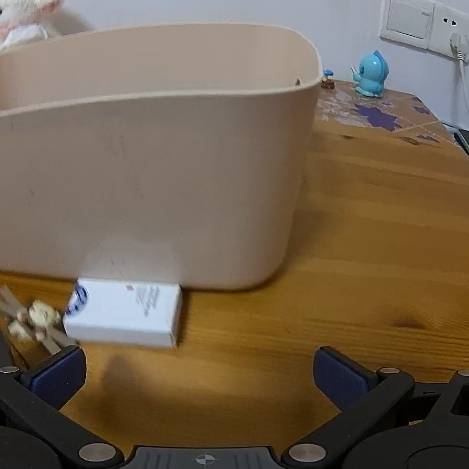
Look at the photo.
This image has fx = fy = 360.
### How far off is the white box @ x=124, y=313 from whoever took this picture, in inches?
I'd say 7.1 in.

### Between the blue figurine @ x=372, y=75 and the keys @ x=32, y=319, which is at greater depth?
The more distant is the blue figurine.

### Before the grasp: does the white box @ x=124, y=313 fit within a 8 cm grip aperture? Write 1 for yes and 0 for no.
1

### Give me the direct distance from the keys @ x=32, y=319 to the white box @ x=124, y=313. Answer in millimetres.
They're about 55 mm apart.

